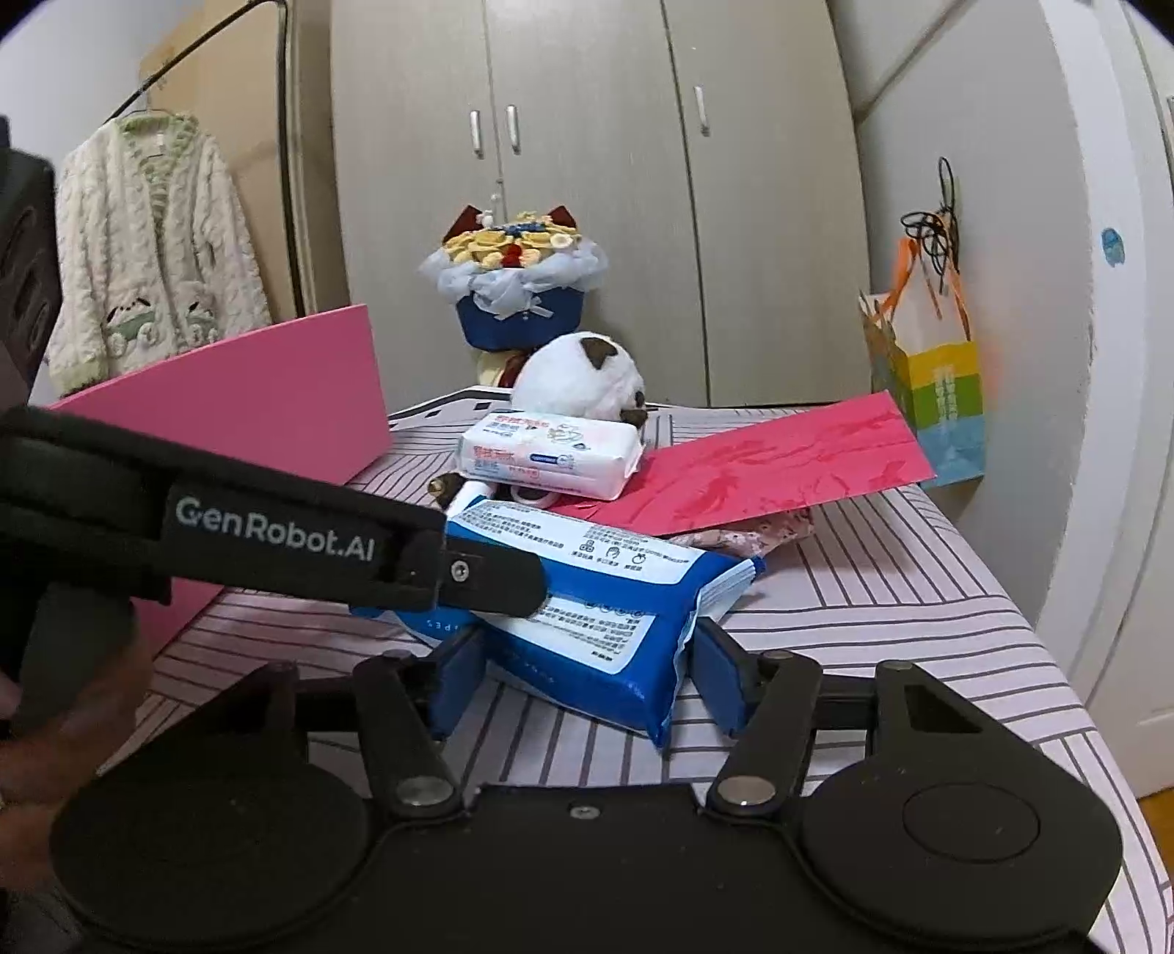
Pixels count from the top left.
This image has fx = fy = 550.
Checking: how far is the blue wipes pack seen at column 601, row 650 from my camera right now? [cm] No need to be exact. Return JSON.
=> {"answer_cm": 14}
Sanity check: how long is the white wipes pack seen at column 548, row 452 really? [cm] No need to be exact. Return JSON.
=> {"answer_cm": 8}
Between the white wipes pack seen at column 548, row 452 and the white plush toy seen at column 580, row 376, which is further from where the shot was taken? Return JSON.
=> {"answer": "white plush toy"}
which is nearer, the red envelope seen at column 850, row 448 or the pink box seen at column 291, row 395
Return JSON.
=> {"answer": "red envelope"}
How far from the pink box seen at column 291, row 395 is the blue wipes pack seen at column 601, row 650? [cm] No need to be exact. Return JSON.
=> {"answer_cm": 24}
